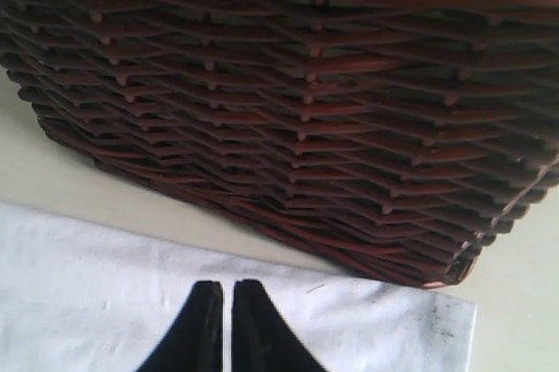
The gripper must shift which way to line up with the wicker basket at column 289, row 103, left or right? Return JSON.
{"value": "right"}
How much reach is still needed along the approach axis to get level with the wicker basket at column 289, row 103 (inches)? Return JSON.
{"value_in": 3.4}
